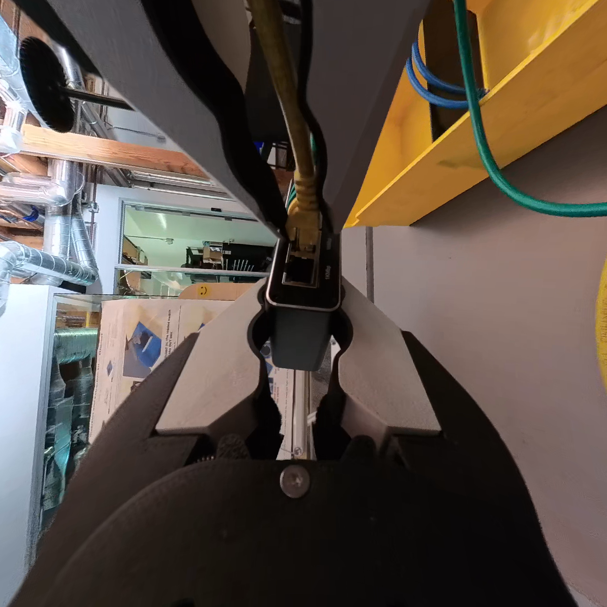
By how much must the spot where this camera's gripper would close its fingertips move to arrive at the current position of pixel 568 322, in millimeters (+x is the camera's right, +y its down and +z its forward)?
(210, 29, 48)

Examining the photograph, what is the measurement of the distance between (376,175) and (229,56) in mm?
349

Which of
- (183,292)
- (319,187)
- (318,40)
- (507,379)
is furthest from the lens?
(183,292)

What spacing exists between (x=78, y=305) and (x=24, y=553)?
2.074 m

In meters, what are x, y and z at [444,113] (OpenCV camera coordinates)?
(0.135, -0.182, 0.244)

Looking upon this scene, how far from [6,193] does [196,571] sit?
3717 millimetres

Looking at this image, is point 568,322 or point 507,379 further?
point 507,379

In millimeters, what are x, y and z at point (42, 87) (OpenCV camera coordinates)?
(-1361, -1125, 1328)

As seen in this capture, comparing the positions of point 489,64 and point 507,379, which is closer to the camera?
point 507,379

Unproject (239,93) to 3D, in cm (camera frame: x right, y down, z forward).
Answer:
(-1.7, -5.5, 6.7)

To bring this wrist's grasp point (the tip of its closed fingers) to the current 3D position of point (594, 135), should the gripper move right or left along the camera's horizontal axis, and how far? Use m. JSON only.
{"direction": "right", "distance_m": 0.218}

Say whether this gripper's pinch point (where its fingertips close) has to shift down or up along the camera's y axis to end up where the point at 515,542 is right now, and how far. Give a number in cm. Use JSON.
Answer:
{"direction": "down", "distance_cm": 5.7}

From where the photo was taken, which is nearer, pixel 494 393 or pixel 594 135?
pixel 594 135

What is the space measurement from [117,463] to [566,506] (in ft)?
1.011

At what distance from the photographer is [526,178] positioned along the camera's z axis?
0.764ft

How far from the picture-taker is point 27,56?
4.056 feet

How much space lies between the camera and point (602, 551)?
17.8cm

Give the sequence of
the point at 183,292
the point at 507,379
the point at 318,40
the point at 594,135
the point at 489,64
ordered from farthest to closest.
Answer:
the point at 183,292 > the point at 489,64 > the point at 507,379 > the point at 594,135 > the point at 318,40

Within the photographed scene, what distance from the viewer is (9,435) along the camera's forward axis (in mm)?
2040

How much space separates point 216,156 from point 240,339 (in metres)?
0.057

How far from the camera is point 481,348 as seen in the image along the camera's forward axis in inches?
10.50

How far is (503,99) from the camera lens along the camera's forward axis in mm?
166

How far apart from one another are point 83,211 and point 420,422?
461.0cm

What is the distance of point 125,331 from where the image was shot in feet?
1.518

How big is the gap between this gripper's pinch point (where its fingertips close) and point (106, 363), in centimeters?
52.6

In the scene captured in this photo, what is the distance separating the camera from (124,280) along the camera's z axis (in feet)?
12.796

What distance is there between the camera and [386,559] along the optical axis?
41mm
